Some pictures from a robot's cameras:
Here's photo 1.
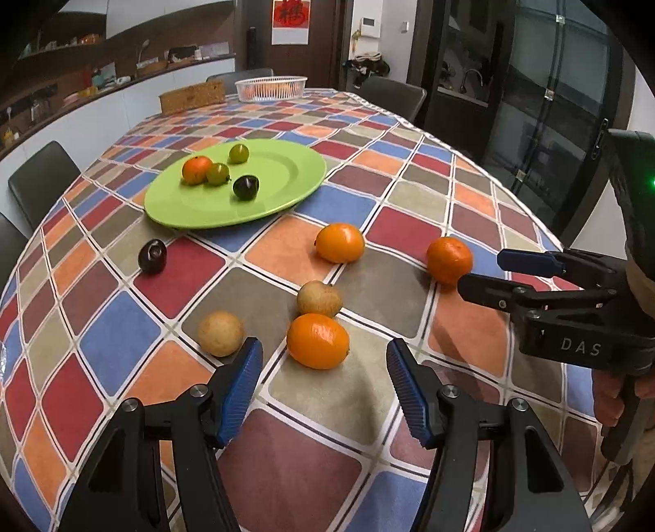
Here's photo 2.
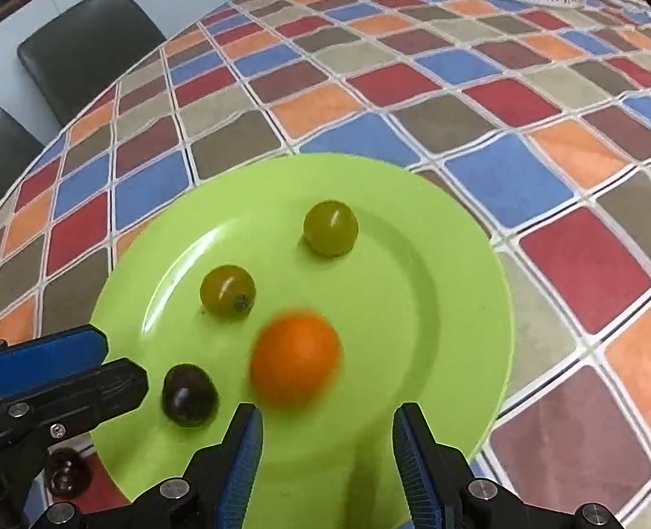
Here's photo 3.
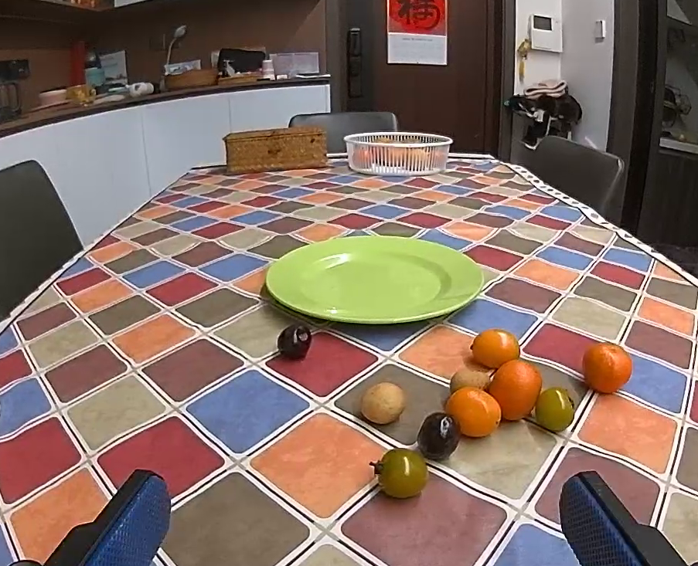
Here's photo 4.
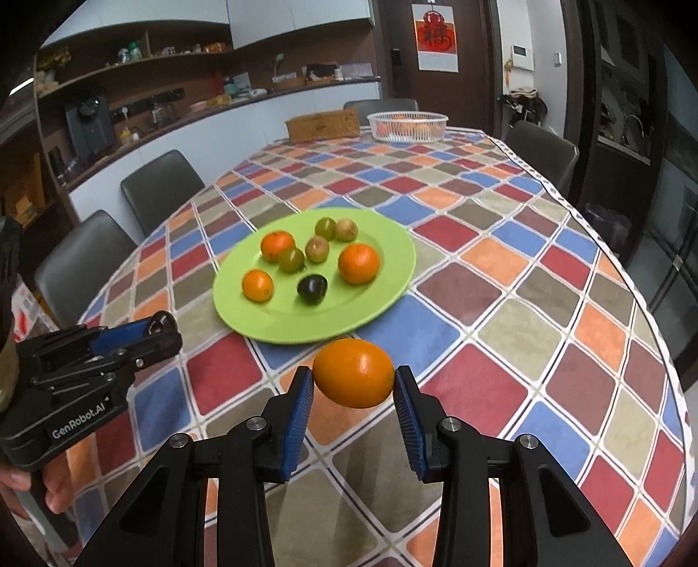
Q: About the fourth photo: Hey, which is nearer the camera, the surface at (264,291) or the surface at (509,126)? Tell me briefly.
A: The surface at (264,291), by the look of it.
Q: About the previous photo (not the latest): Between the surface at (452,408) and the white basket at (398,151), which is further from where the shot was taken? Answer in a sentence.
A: The white basket at (398,151) is farther.
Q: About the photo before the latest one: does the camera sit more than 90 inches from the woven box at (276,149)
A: no
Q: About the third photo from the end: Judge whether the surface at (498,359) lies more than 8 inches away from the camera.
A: no
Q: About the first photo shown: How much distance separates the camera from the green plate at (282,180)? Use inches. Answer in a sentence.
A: The camera is 10.8 inches from the green plate at (282,180).
